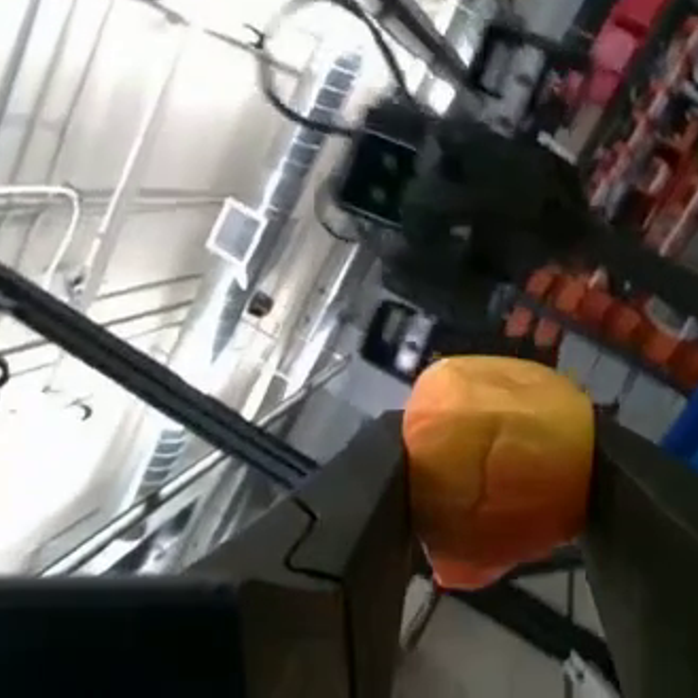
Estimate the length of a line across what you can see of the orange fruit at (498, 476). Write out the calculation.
True size: about 3.2 cm
Edge pixels: (498, 357), (498, 578)
Apparent size = 578 - 357 = 221 px
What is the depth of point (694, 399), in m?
2.438
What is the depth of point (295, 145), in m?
4.020
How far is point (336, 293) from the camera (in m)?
5.169
